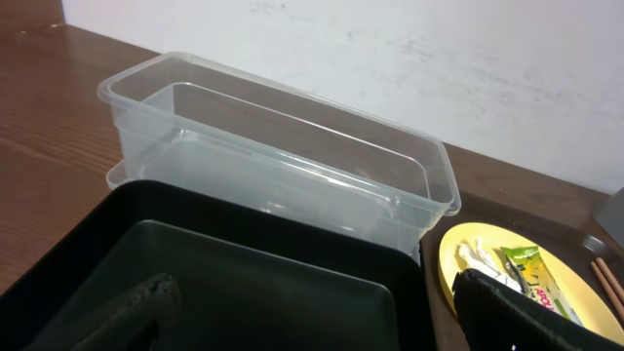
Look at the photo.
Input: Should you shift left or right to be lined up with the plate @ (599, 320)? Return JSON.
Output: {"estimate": "right"}
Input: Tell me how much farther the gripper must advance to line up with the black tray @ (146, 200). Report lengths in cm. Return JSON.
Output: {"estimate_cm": 16.6}
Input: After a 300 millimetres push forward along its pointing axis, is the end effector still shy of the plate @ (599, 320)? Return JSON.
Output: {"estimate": false}
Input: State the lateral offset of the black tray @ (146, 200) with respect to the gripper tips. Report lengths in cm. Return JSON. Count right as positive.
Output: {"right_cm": -14.6}
